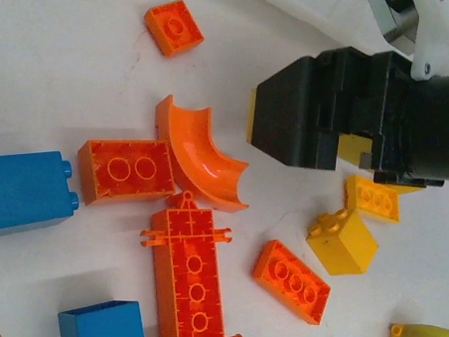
How wide is the yellow brick at (339, 239) where the fingers would close on it? Give it in centimetres. Roughly is fine.
4

How far is the long red-orange plastic brick at (282, 273) from where the picture was taken? Give it in centimetres. Roughly is fine.
28

Quick one: depth of the yellow brick at (339, 239)? Give it in centimetres. Roughly is fine.
28

